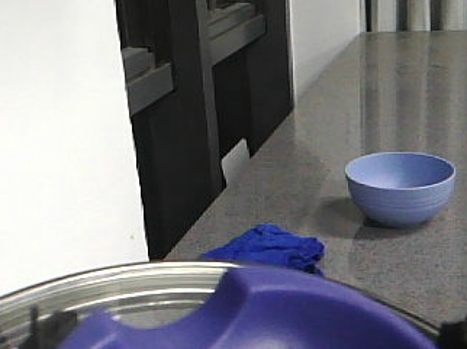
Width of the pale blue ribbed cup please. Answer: Somewhere near 0.13 m.
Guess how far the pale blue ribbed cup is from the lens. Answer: Roughly 0.90 m.
